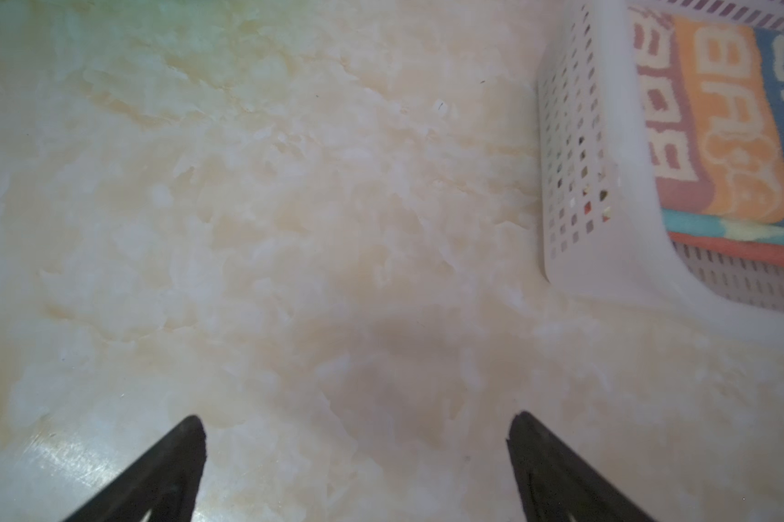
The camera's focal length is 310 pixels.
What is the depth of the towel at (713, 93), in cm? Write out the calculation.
Physical span: about 13.5 cm
Opposite edges: (713, 23), (713, 216)
Span in pixels = 216 - 23 = 193 px
Depth = focal length * physical span / span in pixels = 310 * 13.5 / 193 = 21.7 cm
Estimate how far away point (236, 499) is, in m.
0.164
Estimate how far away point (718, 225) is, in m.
0.207
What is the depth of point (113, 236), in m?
0.193
